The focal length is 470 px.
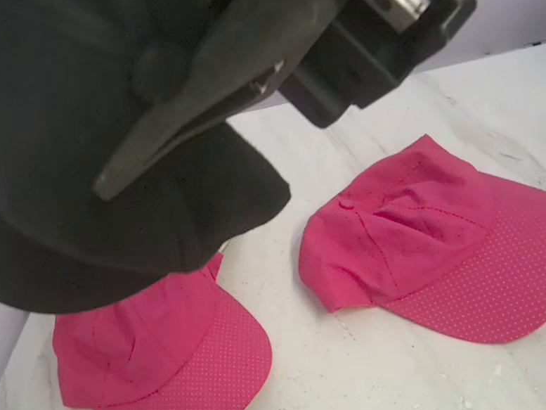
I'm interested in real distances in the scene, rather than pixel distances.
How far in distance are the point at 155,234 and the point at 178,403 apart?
309mm

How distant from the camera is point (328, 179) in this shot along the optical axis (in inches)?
23.92

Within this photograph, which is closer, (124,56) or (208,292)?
(124,56)

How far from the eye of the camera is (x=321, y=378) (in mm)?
442

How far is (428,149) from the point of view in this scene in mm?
530

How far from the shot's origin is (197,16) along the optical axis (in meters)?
0.124

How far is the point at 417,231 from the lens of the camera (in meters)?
0.465

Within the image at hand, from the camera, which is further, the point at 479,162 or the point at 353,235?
the point at 479,162

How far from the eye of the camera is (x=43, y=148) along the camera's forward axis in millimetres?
128

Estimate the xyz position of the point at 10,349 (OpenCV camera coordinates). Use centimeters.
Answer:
(-35.2, 18.2, 57.9)

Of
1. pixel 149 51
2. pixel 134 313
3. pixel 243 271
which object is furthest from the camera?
pixel 243 271

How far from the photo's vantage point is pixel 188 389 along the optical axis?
43.4 centimetres

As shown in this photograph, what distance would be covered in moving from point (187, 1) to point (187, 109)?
0.086 feet

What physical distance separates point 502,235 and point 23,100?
1.402 ft

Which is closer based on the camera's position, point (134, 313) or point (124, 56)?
point (124, 56)

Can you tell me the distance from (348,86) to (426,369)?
321 millimetres

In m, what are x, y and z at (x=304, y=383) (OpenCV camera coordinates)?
(0.025, 0.151, 0.441)

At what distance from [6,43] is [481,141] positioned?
1.797 feet

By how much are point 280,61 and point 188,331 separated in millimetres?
371

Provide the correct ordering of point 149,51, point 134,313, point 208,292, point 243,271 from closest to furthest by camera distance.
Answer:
point 149,51 < point 134,313 < point 208,292 < point 243,271

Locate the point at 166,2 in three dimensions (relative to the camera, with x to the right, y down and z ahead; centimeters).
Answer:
(-2.8, -5.0, 12.2)

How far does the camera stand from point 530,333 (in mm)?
426

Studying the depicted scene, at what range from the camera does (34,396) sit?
50.0 centimetres
